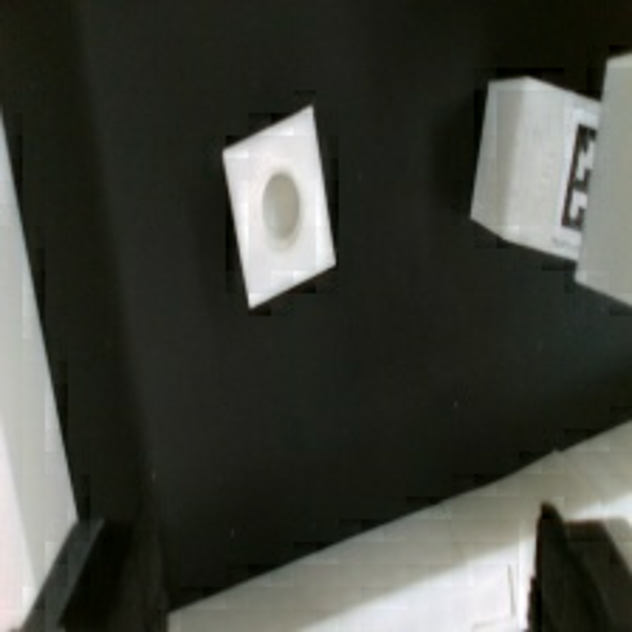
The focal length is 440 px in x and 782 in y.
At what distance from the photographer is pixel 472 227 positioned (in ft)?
0.600

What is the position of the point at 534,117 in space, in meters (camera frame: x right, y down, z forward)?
(0.070, -0.036, 0.147)

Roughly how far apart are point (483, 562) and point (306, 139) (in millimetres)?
108

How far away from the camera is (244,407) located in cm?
18.7

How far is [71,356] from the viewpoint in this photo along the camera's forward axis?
18.2 centimetres

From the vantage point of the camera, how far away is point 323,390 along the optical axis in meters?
0.188

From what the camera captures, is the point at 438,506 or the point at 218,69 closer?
the point at 218,69

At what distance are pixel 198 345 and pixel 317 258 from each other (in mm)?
62

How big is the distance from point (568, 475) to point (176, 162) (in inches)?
6.79

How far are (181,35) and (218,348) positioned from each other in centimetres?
7.0

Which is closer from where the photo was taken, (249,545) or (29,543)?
(29,543)

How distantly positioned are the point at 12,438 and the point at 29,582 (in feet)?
0.097

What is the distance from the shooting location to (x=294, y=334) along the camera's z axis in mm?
185

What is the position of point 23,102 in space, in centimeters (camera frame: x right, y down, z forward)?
(-11.4, -4.5, 17.1)

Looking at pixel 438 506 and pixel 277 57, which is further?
pixel 438 506

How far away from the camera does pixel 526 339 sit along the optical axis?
189mm

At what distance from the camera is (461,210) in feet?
0.597

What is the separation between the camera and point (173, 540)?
0.631 feet

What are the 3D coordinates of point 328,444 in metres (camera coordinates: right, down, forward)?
(0.004, 0.032, 0.190)

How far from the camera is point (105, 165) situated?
0.175 meters

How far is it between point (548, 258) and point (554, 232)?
1.50 inches
